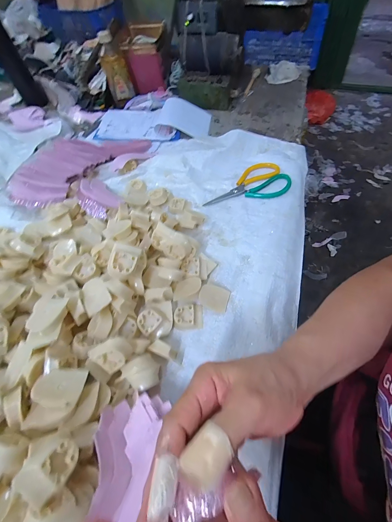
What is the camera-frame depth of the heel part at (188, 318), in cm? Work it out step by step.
Opposite edges: (173, 316), (202, 316)
True span across the view ≈ 4.4 cm
Span in the image = 202 - 173 = 29 px
Focal length ≈ 250 px
Depth = focal length × true span / span in the image = 250 × 4.4 / 29 = 37.9 cm
